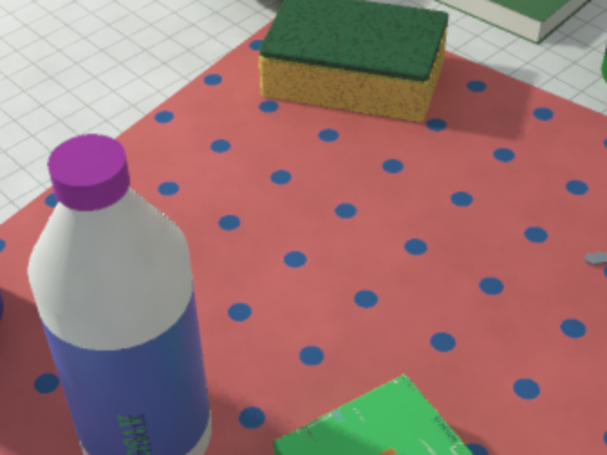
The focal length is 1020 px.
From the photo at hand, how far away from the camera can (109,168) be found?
381 millimetres

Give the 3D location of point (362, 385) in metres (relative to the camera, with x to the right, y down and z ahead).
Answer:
(0.031, 0.083, 0.537)

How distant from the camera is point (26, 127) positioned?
0.690m

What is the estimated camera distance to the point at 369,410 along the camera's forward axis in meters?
0.493

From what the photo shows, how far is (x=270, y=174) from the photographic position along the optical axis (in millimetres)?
653

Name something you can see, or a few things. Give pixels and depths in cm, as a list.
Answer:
- sponge (353, 55): 67.3 cm

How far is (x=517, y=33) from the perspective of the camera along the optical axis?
754 mm

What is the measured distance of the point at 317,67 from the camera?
0.676 m

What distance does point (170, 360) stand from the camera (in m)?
0.436

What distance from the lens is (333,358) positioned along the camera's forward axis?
54.9 cm
